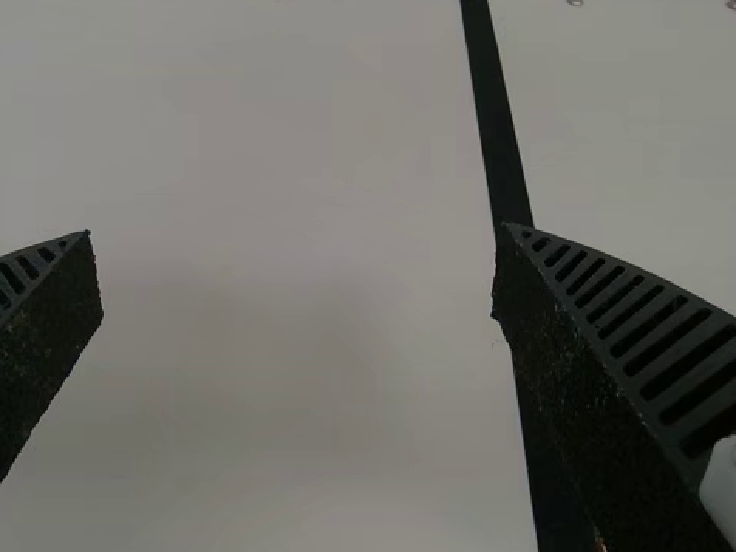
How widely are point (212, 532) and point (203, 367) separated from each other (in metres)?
0.079

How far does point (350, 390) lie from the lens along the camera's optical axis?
0.297m

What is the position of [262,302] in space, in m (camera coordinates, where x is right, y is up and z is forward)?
(-0.057, -0.014, 0.326)

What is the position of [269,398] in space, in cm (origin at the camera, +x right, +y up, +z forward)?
(-4.8, -5.9, 29.3)

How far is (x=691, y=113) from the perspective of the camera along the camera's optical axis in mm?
428

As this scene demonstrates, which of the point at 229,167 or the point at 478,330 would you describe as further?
the point at 229,167

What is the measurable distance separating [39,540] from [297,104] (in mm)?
307

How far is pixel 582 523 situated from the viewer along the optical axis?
0.866 feet

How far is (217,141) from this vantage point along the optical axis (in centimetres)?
40.4

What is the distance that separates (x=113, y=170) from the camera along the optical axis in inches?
15.18

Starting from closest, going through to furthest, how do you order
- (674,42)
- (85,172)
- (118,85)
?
(85,172) → (118,85) → (674,42)

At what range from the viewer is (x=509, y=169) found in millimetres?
389

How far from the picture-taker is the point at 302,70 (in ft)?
1.484

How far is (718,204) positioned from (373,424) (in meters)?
0.256

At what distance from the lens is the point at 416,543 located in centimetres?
25.7

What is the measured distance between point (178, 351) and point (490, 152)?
232 mm

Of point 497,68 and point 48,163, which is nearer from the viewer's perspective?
point 48,163

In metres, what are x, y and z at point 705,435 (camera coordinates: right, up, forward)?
(0.039, -0.018, 0.072)

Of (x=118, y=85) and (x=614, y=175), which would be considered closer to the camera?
(x=614, y=175)

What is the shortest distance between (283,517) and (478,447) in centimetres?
9.2

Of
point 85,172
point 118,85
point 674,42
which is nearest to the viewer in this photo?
point 85,172

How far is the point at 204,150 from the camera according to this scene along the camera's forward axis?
39.8 centimetres

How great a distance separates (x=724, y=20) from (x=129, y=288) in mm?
502
